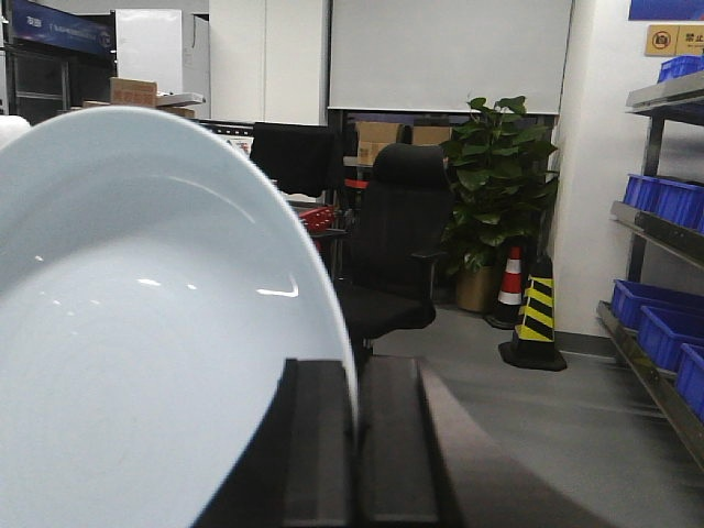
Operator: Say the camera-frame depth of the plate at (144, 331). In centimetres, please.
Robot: 16.2 centimetres
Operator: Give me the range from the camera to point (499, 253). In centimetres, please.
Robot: 319.5 centimetres
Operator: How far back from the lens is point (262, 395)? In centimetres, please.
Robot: 15.0 centimetres
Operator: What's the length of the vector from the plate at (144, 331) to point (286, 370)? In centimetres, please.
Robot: 7.5 centimetres
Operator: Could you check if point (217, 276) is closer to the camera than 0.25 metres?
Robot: yes
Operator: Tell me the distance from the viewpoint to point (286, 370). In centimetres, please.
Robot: 10.5 centimetres
